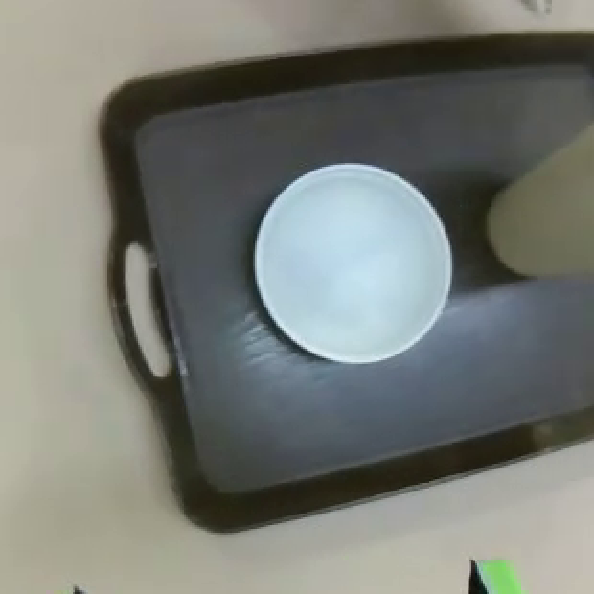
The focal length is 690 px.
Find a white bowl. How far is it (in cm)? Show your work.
Pixel: (355, 263)
Edge pixels: (352, 163), (352, 363)
Size in pixels = 363 - 163 = 200 px
Physical size ≈ 12.5 cm
Depth = focal length · physical size / size in pixels = 690 · 12.5 / 200 = 43.1 cm
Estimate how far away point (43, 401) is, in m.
0.418
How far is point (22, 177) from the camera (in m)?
0.414
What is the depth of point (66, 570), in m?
0.425
